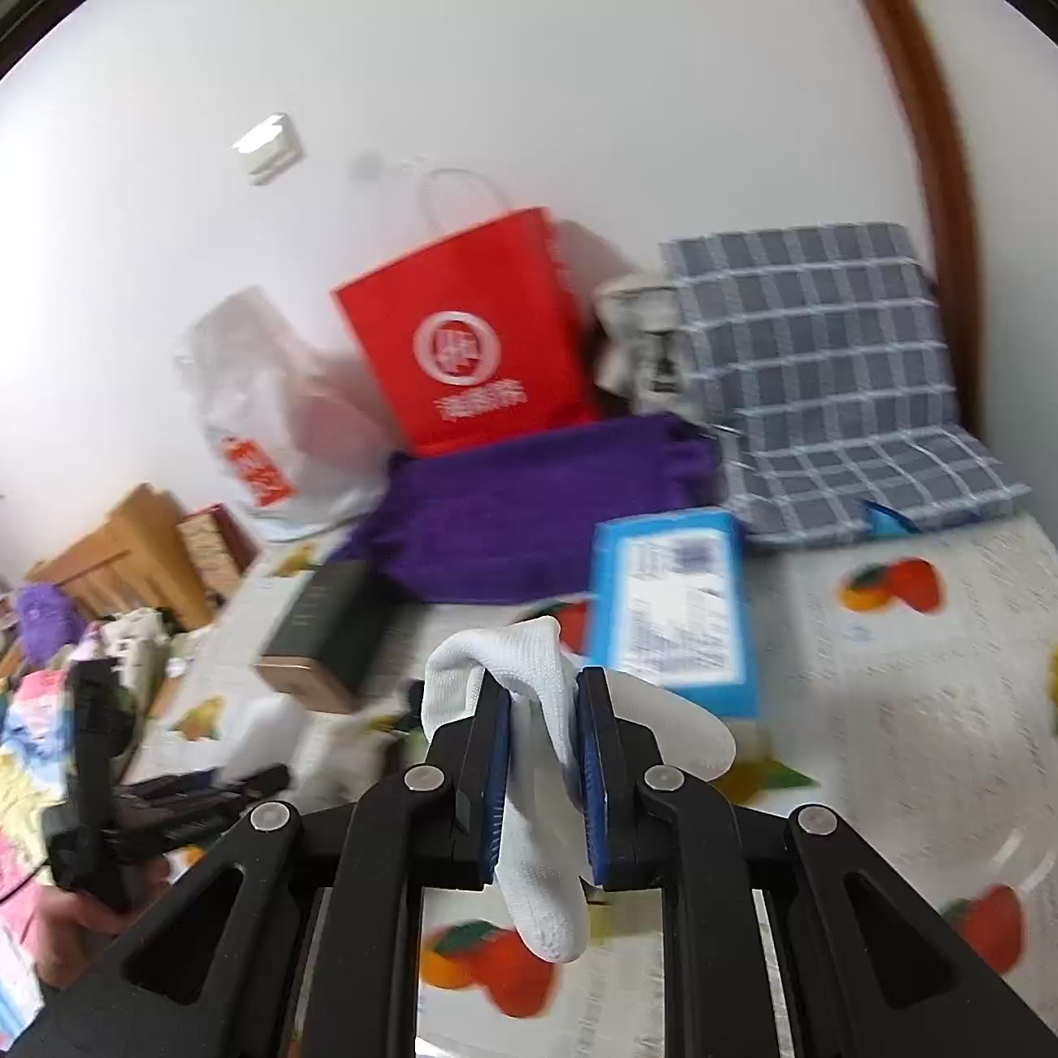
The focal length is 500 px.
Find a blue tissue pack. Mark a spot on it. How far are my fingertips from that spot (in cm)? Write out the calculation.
Where the fingertips would meet: pixel (548, 692), depth ~ 12.9 cm
Blue tissue pack: pixel (671, 615), depth ~ 26.4 cm
Ahead = object depth - fingertip depth = 26.4 - 12.9 = 13.5 cm
Right of the fingertips ~ 6.8 cm
Down from the fingertips ~ -0.3 cm
Total distance = sqrt(ahead**2 + right**2 + down**2) = sqrt(13.5**2 + 6.8**2 + (-0.3)**2) = 15.1 cm
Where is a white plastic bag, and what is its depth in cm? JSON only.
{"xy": [300, 453], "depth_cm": 51.0}
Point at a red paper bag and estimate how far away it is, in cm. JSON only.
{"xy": [468, 328], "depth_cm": 47.3}
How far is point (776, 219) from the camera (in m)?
0.438
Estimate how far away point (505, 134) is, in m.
0.422
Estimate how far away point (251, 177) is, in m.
0.453
